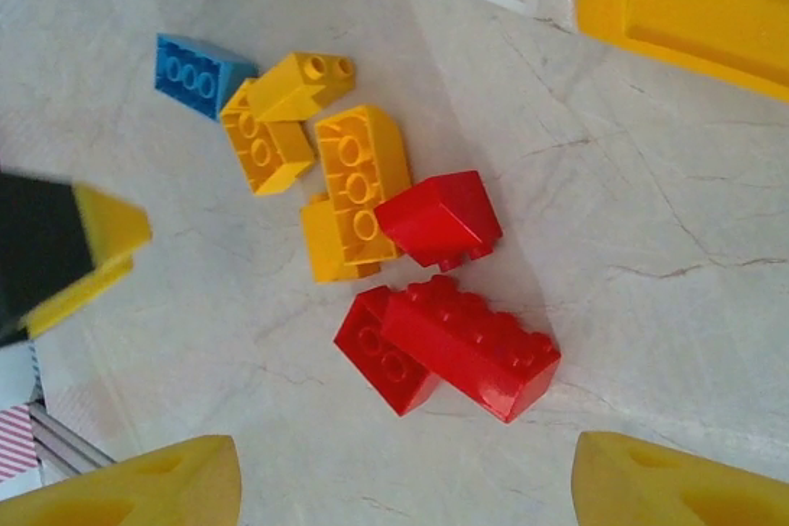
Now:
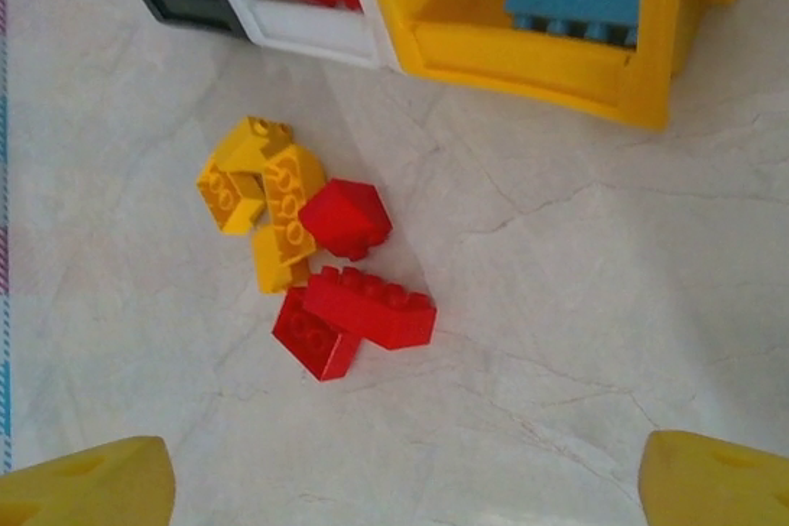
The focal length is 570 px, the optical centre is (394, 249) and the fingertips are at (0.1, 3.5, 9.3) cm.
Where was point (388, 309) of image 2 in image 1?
[501, 368]
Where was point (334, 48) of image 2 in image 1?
out of view
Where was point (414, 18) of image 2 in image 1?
out of view
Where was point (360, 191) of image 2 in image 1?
[463, 191]
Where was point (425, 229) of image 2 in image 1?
[553, 247]
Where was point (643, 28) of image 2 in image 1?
out of view
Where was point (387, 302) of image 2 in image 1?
[501, 360]
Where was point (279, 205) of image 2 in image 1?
[341, 182]
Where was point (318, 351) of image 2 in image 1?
[396, 379]
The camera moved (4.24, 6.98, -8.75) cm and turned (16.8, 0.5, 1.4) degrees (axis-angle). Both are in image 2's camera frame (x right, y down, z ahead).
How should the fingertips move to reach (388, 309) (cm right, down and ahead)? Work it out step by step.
Match in image 1: (501, 368)
Lens distortion: small
Corrected for the turn = (501, 368) rotated by (-16.8, -0.5, -1.4) degrees = (513, 556)
Disparity in y = 556 - 309 = 247 px
Pixels from centre = 556 - 249 = 307 px
Depth = (focal length * move down - pixels from centre * move ahead) / disparity = (570 * 6.98 - 307 * (-8.75)) / 247 = (3978.6 - (-2686.25)) / 247 = 6664.85 / 247 = 27.0 cm
Right of the camera = (x - centre x) * depth / focal length = (388 - 394) * 27.0 / 570 = -0.3 cm
Down from the camera = (y - centre y) * depth / focal length = (309 - 249) * 27.0 / 570 = 2.8 cm
Offset = (right, down, depth) - fingertips = (-0.3, 2.8, 27.0) - (0.1, 3.5, 9.3) = (-0.4, -0.7, 17.7) cm
If I closed now, would that point be between the fingertips? no
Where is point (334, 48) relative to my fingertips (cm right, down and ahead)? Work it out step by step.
Match in image 1: out of view, so can't triangulate
Depth by eye ~ 28.7 cm
Right of the camera = (x - centre x) * depth / focal length = (334 - 394) * 28.7 / 570 = -3.0 cm
Down from the camera = (y - centre y) * depth / focal length = (48 - 249) * 28.7 / 570 = -10.1 cm
Offset = (right, down, depth) - fingertips = (-3.0, -10.1, 28.7) - (0.1, 3.5, 9.3) = (-3.1, -13.6, 19.4) cm
If I closed now, would that point be between the fingertips? no
